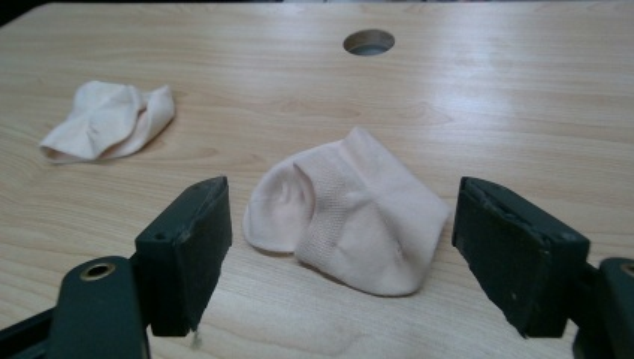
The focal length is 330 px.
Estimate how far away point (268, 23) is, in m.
0.370
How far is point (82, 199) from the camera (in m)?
0.235
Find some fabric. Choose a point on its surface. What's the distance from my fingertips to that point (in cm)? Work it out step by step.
Where the fingertips would meet: at (342, 198), depth ≈ 11.2 cm
Fabric: at (120, 115), depth ≈ 26.5 cm
Forward = object depth − fingertip depth = 26.5 − 11.2 = 15.3 cm
Right of the fingertips ≈ -17.0 cm
Down from the fingertips ≈ -5.8 cm
Total distance = √(forward² + right² + down²) = √(15.3² + (-17.0)² + (-5.8)²) = 23.6 cm
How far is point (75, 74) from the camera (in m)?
0.359
